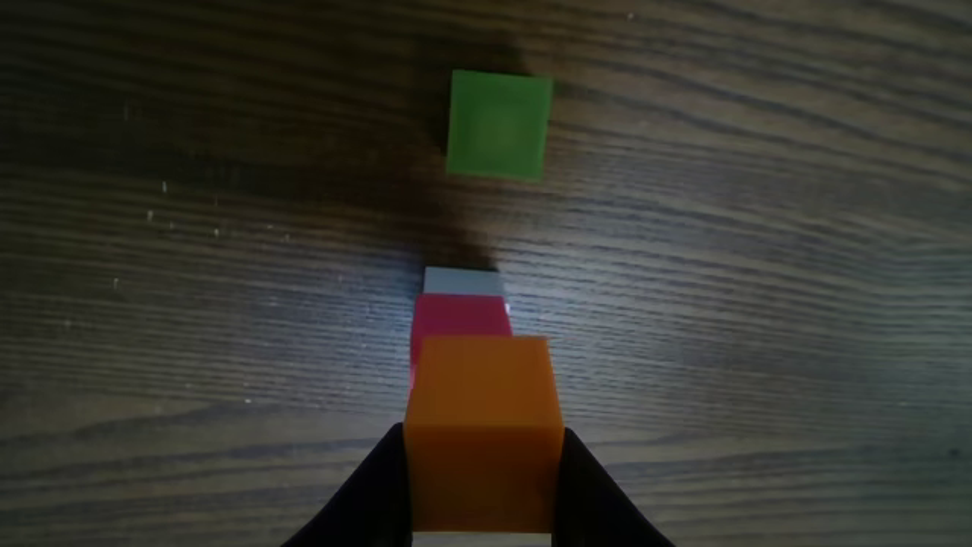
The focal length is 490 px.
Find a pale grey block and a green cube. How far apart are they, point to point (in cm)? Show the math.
Pale grey block: at (462, 281), depth: about 16.2 cm
Green cube: at (498, 125), depth: about 12.9 cm
Difference in the image plane: about 4.3 cm
Depth difference = 16.2 - 12.9 = 3.3 cm
Total distance = sqrt(difference in the image plane^2 + depth difference^2) = sqrt(4.3^2 + 3.3^2) = 5.4 cm
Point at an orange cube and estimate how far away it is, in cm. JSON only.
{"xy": [485, 426], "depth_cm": 8.4}
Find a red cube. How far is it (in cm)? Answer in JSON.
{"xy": [460, 322], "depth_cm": 13.2}
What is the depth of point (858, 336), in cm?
19.0
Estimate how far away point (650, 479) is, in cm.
20.6
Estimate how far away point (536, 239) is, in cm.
16.7
